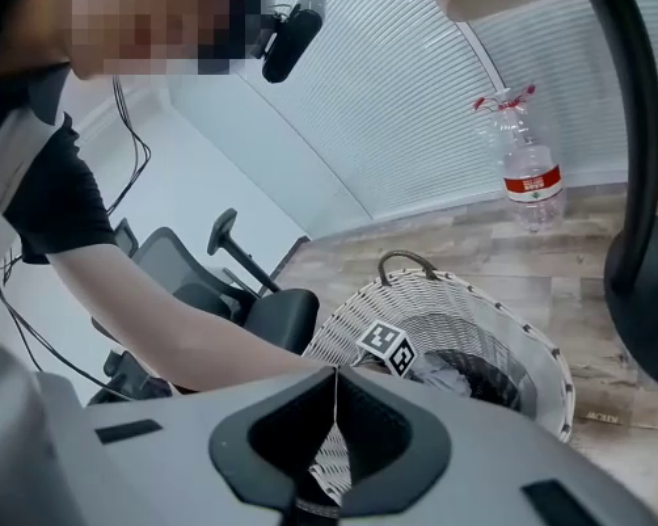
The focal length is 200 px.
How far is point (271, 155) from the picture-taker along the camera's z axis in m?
1.60

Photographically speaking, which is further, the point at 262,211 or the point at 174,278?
the point at 262,211

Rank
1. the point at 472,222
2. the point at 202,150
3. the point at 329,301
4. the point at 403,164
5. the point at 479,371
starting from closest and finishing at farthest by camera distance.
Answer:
the point at 479,371
the point at 472,222
the point at 403,164
the point at 329,301
the point at 202,150

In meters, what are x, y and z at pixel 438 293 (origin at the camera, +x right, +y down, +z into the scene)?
(0.203, 0.055, 0.334)

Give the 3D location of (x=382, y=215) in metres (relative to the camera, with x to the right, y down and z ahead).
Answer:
(0.401, -0.363, 1.464)

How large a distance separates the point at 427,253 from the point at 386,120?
0.72 m

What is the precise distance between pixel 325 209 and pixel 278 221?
2.941ft

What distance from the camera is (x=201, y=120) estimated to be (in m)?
1.69

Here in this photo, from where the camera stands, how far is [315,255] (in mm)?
2076

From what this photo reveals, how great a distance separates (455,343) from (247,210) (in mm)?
2426

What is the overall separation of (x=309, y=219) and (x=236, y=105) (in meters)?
1.29

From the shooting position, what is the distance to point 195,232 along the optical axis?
204.2 cm

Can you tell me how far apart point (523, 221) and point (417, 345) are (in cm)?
71.8

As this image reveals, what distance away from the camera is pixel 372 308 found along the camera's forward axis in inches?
17.37

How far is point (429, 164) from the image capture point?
3.058ft

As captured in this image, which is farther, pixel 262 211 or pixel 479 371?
pixel 262 211

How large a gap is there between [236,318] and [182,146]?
235.8cm

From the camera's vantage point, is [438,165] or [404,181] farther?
[404,181]

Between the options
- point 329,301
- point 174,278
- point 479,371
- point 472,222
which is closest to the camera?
point 479,371

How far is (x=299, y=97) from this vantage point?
100.3cm

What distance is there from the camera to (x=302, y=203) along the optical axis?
6.537 ft

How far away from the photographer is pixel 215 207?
2.12 meters

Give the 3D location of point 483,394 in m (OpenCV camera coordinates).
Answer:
(0.392, 0.335, 0.364)
